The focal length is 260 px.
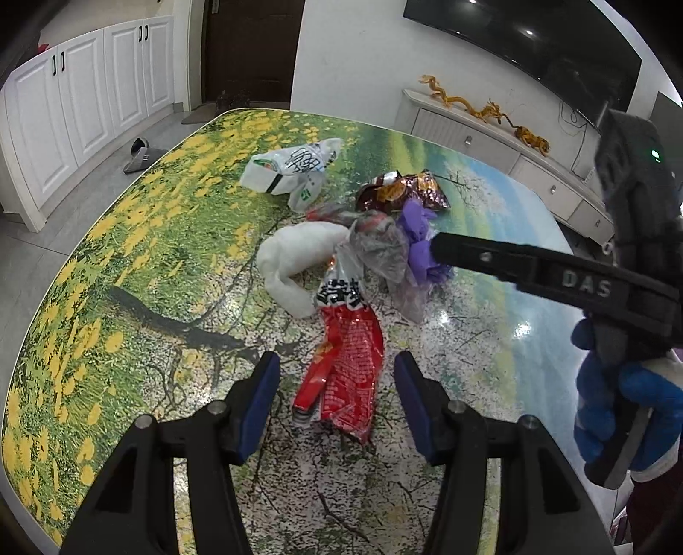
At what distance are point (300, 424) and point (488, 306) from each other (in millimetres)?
162

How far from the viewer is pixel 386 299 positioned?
0.561ft

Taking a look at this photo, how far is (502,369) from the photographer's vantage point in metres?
0.152

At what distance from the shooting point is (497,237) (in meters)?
0.243

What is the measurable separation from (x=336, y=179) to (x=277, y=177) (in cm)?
9.5

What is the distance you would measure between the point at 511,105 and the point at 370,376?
1.669 meters

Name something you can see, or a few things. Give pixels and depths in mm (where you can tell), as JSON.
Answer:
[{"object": "clear plastic bag", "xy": [380, 252]}, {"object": "landscape-printed table", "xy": [128, 299], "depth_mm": 137}, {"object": "low sideboard", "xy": [491, 141], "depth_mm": 959}, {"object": "red snack wrapper", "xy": [346, 367], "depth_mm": 126}, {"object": "white bag", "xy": [299, 256], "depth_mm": 149}, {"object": "slipper", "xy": [141, 156], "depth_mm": 932}]

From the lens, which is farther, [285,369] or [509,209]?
[509,209]

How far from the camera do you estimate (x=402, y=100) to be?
3.449 ft

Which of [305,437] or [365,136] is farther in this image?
[365,136]

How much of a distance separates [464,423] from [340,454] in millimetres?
71

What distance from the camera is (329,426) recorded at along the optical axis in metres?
0.119

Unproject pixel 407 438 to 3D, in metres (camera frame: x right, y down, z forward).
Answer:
(0.037, 0.080, 0.120)

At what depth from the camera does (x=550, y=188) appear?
1056mm

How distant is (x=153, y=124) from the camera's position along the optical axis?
1351 mm

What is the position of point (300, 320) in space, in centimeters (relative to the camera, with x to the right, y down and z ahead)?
(-2.2, 1.9, 15.2)

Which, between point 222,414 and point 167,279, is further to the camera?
point 167,279

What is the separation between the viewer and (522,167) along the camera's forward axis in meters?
1.017
